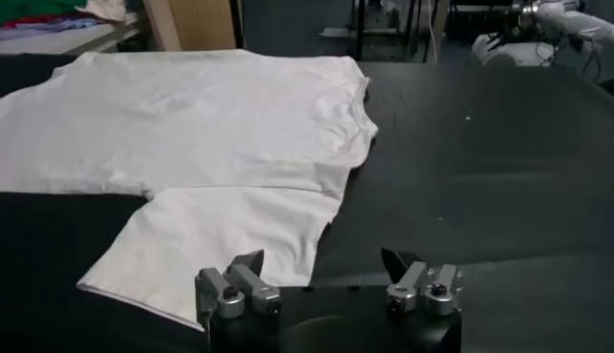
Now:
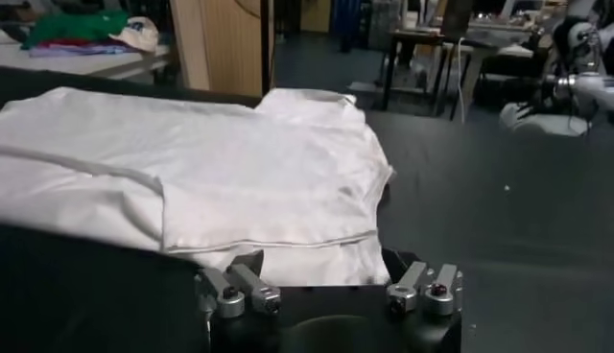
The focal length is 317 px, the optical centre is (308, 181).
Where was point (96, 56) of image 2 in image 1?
[67, 32]
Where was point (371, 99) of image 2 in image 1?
[345, 45]
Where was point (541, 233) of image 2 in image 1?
[494, 150]
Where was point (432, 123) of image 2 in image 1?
[407, 67]
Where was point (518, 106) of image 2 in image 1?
[489, 37]
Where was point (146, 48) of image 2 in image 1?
[115, 17]
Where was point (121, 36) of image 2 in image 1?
[88, 8]
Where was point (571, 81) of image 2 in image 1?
[534, 8]
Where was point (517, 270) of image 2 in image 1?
[475, 178]
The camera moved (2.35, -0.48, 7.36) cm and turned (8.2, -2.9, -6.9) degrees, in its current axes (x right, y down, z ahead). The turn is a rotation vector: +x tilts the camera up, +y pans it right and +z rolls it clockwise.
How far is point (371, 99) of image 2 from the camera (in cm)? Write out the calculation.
Match in image 1: (345, 45)
Lens distortion: small
With the camera's turn undone = (345, 45) rotated by (-8.2, 2.9, 6.9) degrees = (372, 101)
Disparity in y = 101 - 99 = 2 px, too small to triangulate
Estimated depth ≈ 327.2 cm
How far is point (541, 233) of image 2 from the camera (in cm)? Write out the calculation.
Match in image 1: (494, 150)
Lens distortion: small
With the camera's turn undone = (494, 150) rotated by (-8.2, 2.9, 6.9) degrees = (516, 219)
Disparity in x = 516 - 541 = -25 px
Pixels from centre = 516 - 308 = 208 px
Depth = (focal length × move right - pixels from centre × move ahead) / disparity = (317 × 2.35 - 208 × 7.36) / (-25) = (744.95 - 1530.88) / (-25) = -785.93 / (-25) = 31.4 cm
